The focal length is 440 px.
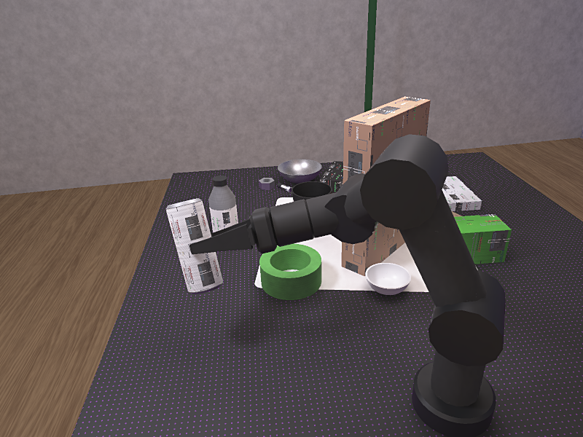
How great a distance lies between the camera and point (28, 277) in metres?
2.42

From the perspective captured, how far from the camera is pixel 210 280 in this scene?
634 millimetres

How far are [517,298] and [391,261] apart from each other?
23.0cm

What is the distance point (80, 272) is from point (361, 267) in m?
2.08

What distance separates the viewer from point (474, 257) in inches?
33.71

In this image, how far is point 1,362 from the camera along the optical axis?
1861 millimetres

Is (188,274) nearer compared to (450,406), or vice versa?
(450,406)

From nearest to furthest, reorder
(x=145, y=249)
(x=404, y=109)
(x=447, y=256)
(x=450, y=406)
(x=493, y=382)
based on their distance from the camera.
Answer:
(x=447, y=256), (x=450, y=406), (x=493, y=382), (x=404, y=109), (x=145, y=249)

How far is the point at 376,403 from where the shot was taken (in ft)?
1.93

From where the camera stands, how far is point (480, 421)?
52.5 cm

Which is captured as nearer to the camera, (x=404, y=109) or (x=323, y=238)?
(x=404, y=109)

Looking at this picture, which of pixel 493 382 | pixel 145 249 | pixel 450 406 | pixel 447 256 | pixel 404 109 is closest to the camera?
pixel 447 256

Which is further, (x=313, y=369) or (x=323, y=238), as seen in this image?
(x=323, y=238)

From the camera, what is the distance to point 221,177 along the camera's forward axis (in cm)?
91.6

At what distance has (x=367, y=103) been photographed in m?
2.67

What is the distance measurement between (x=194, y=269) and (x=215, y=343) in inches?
5.71

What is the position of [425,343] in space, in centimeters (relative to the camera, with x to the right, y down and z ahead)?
(20.8, 19.4, 68.2)

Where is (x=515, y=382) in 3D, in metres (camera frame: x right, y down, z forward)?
(0.311, 0.227, 0.611)

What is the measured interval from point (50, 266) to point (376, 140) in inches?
92.94

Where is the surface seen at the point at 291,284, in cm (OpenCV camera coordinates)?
(0.1, 11.6, 77.2)

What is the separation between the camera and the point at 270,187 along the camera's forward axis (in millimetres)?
1216

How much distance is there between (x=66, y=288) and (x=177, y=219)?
2010mm

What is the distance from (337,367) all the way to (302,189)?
1.483ft
